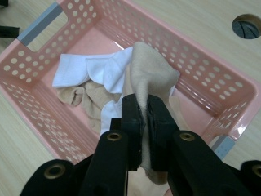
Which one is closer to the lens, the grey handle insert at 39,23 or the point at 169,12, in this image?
grey handle insert at 39,23
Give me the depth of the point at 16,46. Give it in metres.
0.246
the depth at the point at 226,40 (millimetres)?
298
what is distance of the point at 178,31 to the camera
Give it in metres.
0.221
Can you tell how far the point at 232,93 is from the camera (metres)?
0.228
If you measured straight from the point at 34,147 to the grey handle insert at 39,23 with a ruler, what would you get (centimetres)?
19.6
